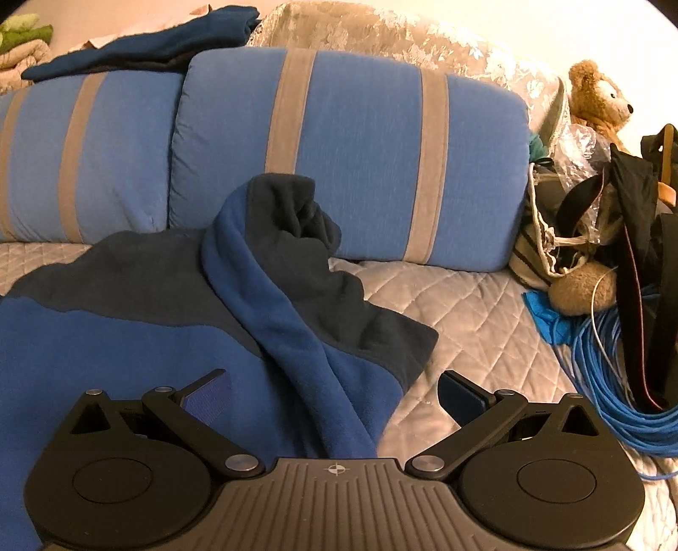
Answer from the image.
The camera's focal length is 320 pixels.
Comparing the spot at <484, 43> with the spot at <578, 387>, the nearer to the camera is the spot at <578, 387>.
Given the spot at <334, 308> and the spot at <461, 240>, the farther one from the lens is the spot at <461, 240>.
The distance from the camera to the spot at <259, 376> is 265 mm.
